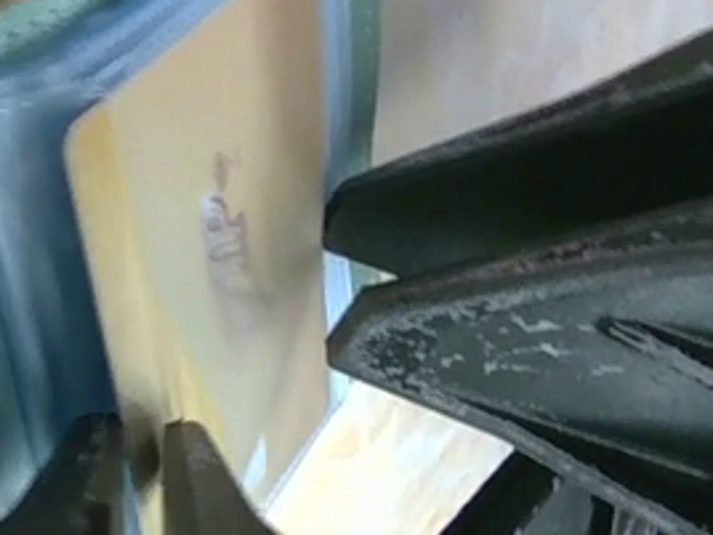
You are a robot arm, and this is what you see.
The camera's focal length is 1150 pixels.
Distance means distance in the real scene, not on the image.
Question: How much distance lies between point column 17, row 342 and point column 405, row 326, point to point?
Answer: 2.0 in

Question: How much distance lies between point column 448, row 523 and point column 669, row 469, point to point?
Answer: 4.9 in

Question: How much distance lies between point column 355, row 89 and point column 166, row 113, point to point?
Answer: 2.0 in

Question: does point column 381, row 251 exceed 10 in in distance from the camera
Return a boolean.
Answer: False

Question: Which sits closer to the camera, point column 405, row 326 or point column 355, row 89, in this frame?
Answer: Point column 405, row 326

